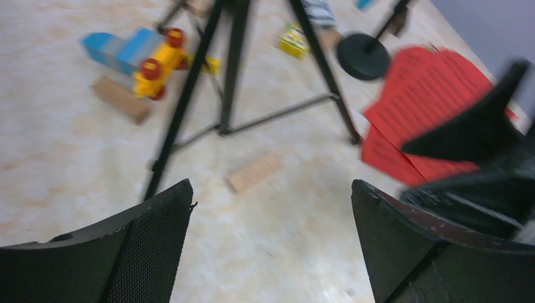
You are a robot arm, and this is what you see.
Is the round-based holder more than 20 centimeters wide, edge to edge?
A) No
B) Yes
A) No
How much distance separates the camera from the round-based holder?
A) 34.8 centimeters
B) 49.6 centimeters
B) 49.6 centimeters
